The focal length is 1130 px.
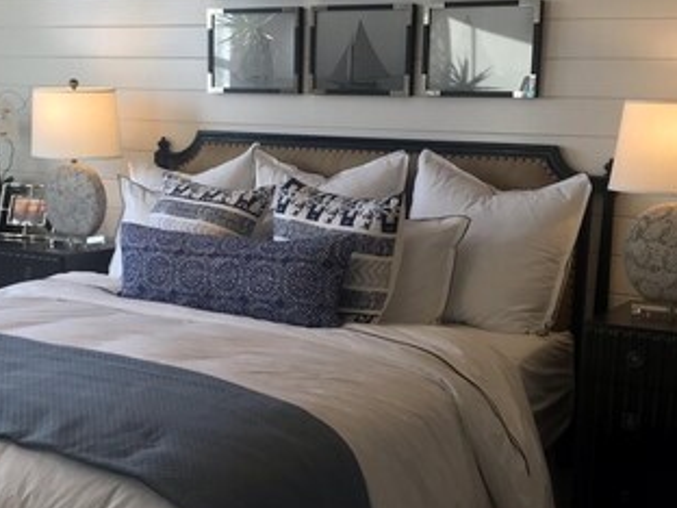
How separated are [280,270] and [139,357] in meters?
0.65

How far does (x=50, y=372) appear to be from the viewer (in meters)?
2.51

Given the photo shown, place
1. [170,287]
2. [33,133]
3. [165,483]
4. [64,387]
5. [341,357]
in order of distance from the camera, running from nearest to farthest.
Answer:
[165,483], [64,387], [341,357], [170,287], [33,133]

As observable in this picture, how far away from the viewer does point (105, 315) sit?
3.26m

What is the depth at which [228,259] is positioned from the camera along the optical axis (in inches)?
132

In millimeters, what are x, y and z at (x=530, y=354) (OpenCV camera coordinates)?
(555, 294, 3296)

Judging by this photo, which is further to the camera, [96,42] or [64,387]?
[96,42]

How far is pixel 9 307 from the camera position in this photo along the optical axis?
11.0ft

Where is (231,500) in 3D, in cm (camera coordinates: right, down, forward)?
(-19, 45, 202)

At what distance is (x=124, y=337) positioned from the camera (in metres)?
2.96

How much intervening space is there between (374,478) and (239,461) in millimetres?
390

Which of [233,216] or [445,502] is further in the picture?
[233,216]

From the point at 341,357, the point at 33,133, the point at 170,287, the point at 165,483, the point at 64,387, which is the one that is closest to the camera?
the point at 165,483

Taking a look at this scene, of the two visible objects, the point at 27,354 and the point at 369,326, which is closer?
the point at 27,354

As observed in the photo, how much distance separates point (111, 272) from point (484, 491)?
1766 millimetres

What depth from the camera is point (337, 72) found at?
13.5ft

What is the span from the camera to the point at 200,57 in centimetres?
446

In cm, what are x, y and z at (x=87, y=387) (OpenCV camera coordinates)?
(-54, 29, 241)

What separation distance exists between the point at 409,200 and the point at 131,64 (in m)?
1.48

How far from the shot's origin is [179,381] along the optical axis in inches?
97.9

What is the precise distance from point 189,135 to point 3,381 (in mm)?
2202

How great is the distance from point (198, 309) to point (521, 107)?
1.31 meters

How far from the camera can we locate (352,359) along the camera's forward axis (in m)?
2.88
